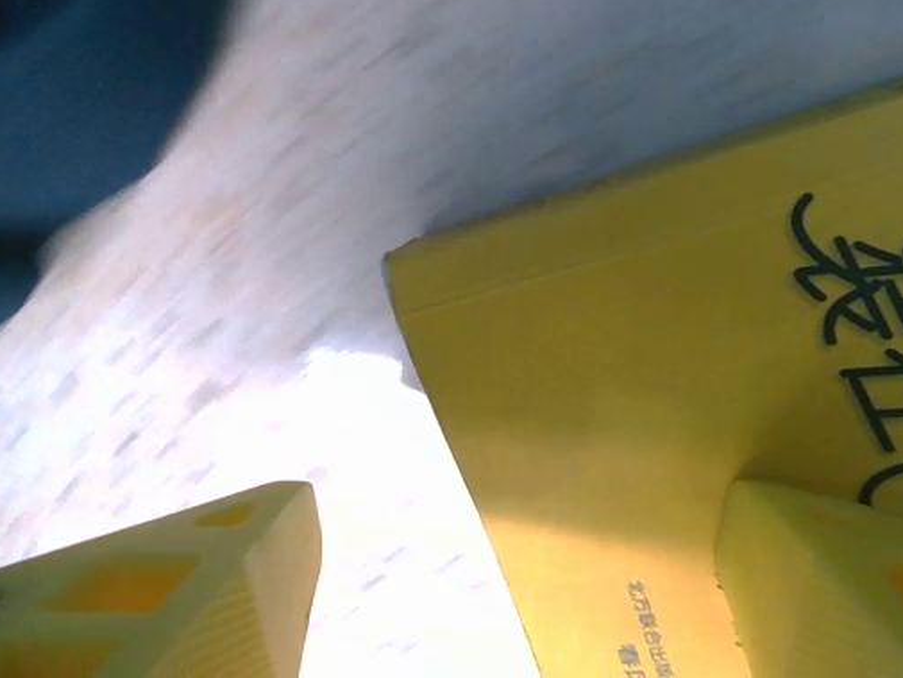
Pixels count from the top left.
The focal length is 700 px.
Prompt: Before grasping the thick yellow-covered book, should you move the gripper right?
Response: Yes.

